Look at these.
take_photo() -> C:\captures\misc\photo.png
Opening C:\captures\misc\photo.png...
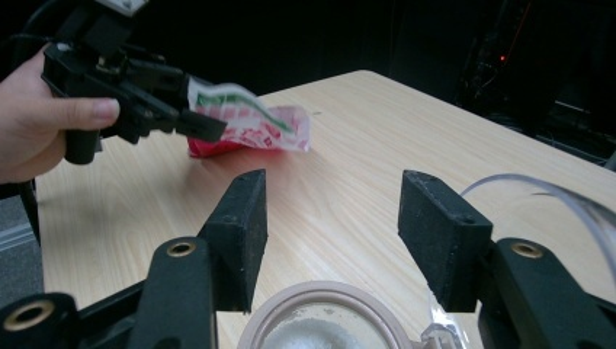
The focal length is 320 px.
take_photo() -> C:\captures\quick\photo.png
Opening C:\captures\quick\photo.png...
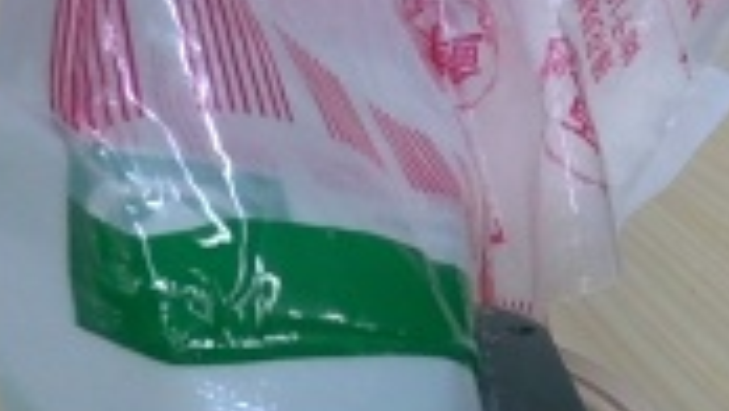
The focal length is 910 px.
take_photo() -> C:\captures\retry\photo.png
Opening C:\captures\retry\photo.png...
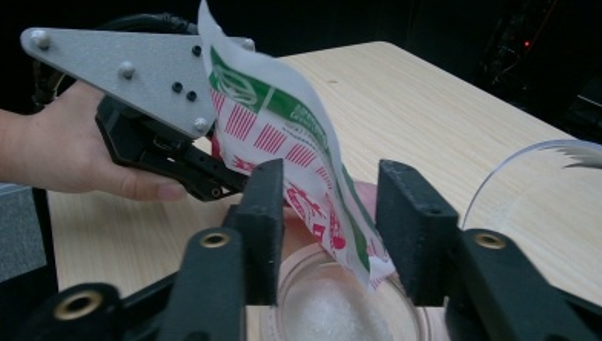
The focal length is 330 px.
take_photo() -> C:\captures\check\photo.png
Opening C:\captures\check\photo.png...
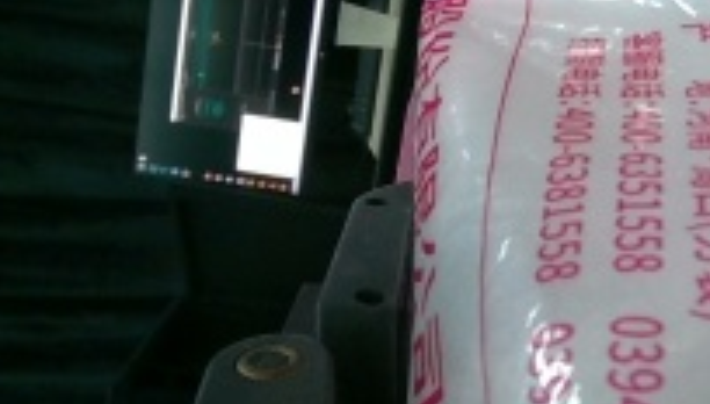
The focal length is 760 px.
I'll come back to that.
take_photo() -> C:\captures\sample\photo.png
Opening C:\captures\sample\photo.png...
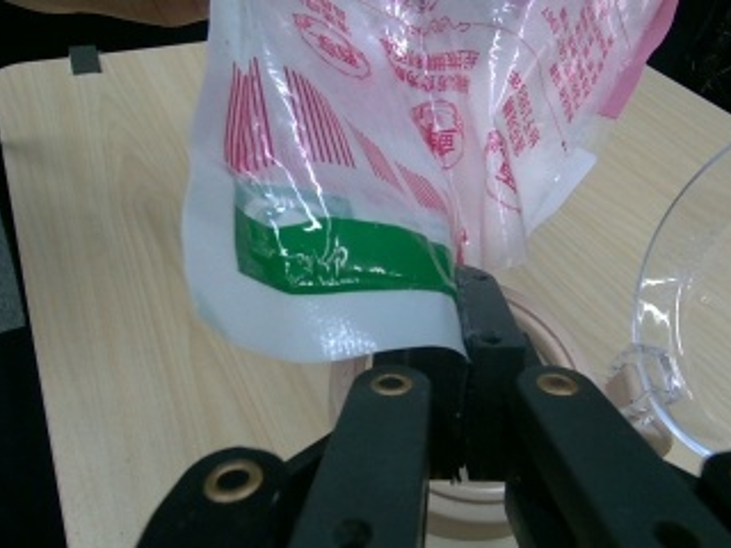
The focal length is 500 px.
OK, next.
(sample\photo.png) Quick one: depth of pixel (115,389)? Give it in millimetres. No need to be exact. Approximately 235mm.
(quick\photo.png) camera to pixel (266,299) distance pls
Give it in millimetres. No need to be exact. Approximately 91mm.
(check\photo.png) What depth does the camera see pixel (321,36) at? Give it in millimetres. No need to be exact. Approximately 1576mm.
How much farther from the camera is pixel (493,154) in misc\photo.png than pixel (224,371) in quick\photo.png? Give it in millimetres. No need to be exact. 338mm.
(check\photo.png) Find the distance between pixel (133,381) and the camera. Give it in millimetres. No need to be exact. Approximately 1589mm.
